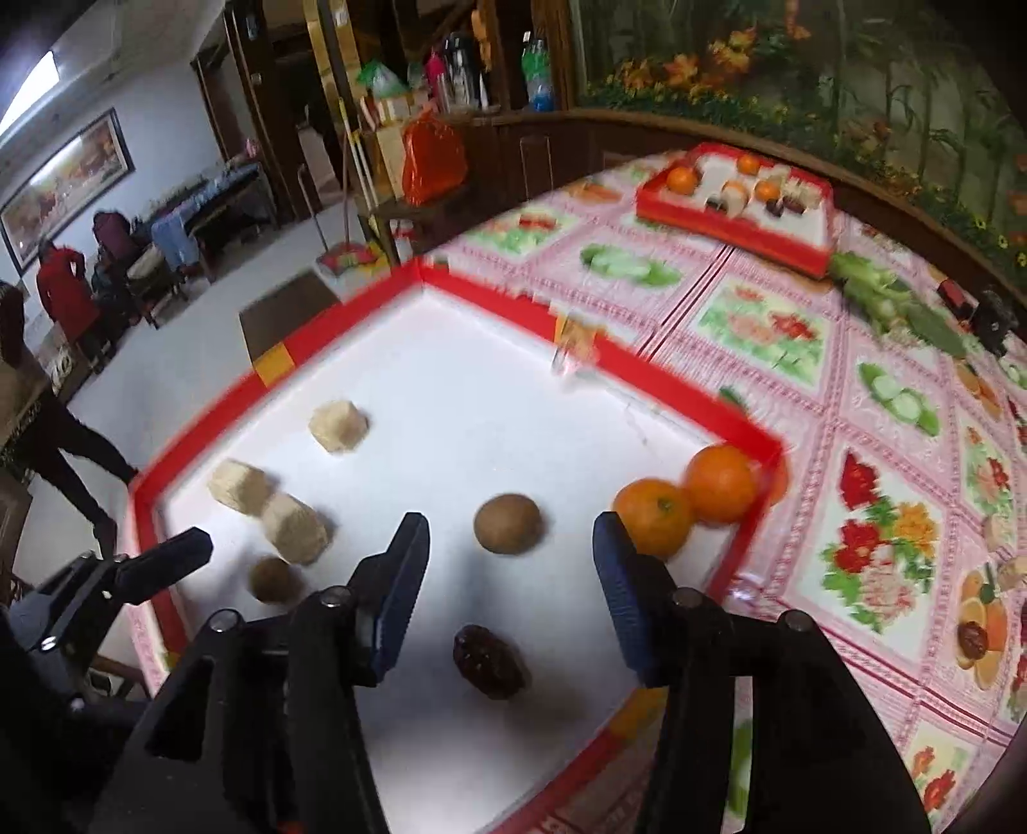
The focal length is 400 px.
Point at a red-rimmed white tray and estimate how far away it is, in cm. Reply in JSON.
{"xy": [718, 160], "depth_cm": 40.6}
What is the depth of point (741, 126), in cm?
71.2
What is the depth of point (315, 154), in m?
2.72
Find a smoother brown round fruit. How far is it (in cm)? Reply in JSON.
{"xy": [508, 522], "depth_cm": 13.4}
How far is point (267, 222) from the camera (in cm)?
276.9
